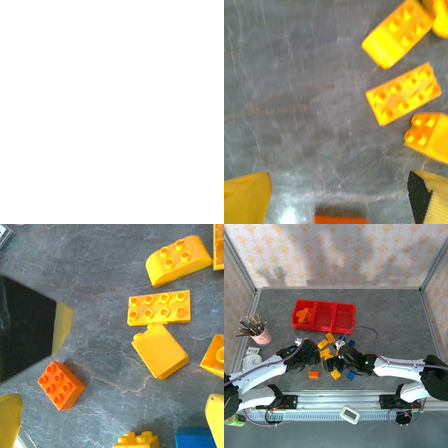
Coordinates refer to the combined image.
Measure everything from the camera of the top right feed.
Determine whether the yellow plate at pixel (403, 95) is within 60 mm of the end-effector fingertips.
no
